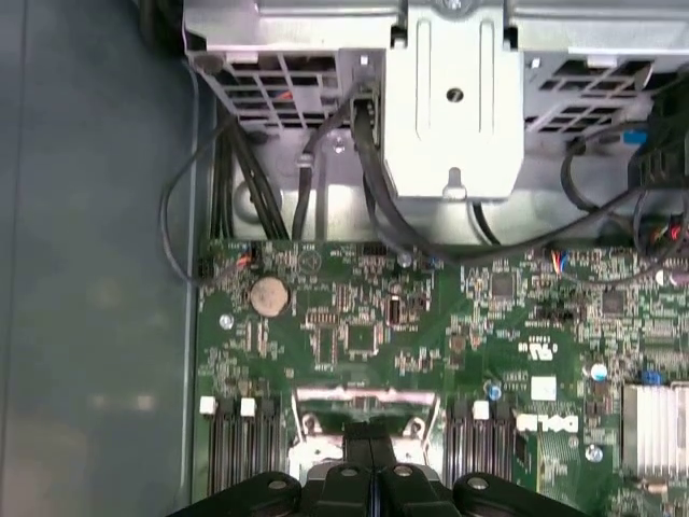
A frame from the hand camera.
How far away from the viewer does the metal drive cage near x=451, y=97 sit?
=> 15.0 centimetres
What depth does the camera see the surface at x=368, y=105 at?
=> 17.1 centimetres
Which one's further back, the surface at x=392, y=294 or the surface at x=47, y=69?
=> the surface at x=392, y=294
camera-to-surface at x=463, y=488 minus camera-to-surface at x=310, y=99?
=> -9.4 centimetres
